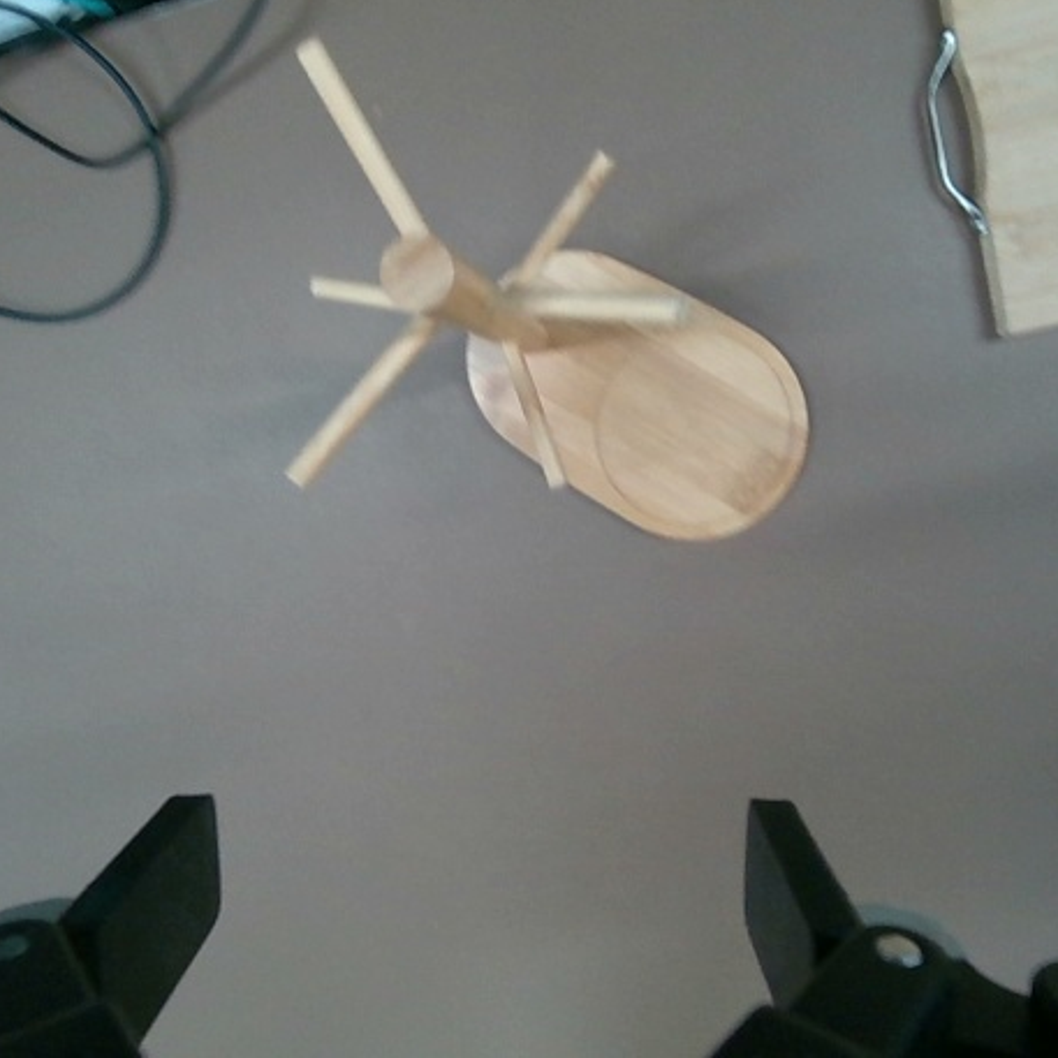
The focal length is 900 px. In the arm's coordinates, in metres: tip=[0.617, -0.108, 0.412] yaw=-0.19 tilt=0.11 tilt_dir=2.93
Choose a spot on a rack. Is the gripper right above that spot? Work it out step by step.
Rack: pixel (579, 376)
Where the gripper would land: (596, 552)
Error right in the image: about -0.007 m
Error up in the image: about 0.112 m
Image right, in the arm's axes = (cos(yaw), sin(yaw)) = (cos(-0.19), sin(-0.19)) = (0.982, -0.189)
Image up, in the arm's axes = (-sin(yaw), cos(yaw)) = (0.189, 0.982)
Move = error right * image right + error up * image up = -0.007 * (0.982, -0.189) + 0.112 * (0.189, 0.982) = (0.014, 0.111) m
Target = tip + move = (0.617, -0.108) + (0.014, 0.111) = (0.631, 0.003) m
Length of the move = sqrt(0.014^2 + 0.111^2) = 0.112 m
Lined up (within 0.02 m)? 0.112 >= 0.02, so no
